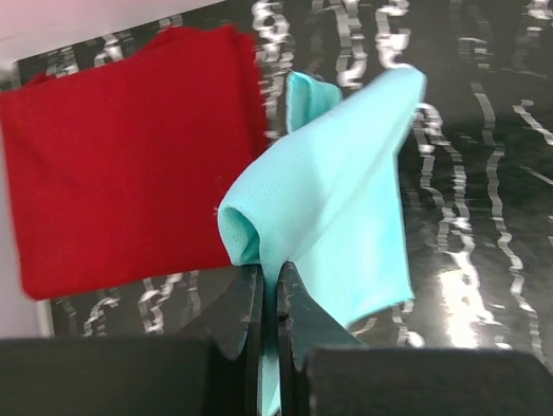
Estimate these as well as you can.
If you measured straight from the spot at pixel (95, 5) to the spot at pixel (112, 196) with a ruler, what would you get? 16.6 centimetres
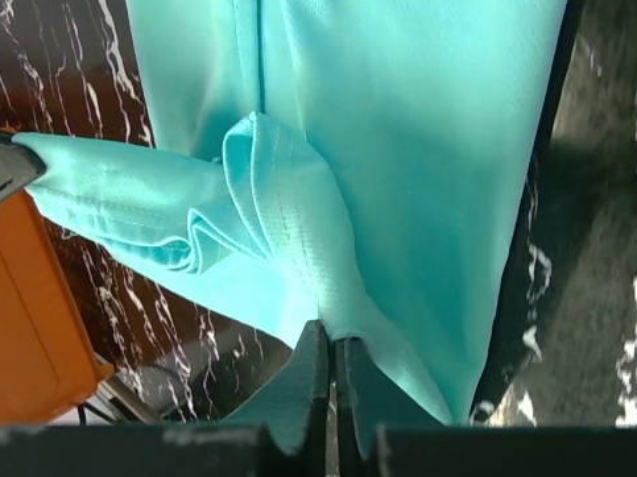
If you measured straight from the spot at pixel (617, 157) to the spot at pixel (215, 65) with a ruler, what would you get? 17.9 centimetres
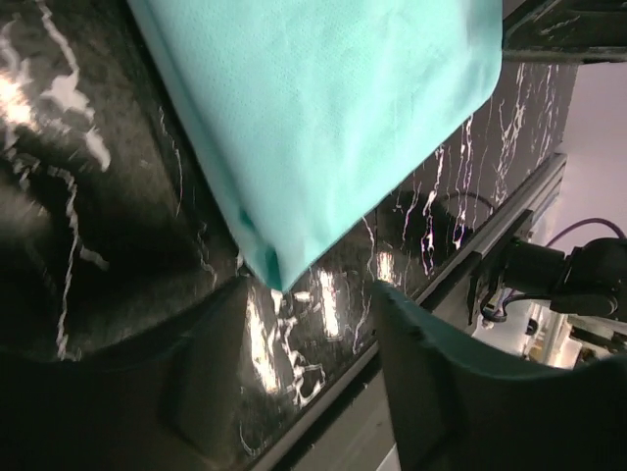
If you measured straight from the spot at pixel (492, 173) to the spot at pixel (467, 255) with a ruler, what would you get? 8.8 centimetres
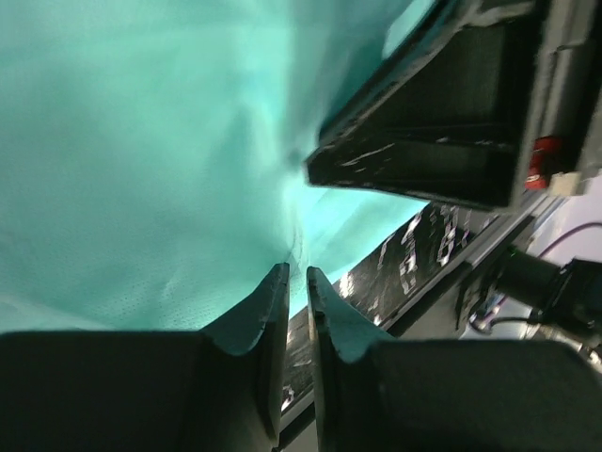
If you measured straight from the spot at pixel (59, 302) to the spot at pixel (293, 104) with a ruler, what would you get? 11.8 centimetres
